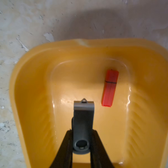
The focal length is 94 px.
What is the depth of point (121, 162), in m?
0.188
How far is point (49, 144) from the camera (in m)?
0.160
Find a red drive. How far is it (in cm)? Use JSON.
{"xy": [110, 88], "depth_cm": 14.4}
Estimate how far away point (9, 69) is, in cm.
15.4
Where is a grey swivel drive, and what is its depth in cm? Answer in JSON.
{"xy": [83, 115], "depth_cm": 7.2}
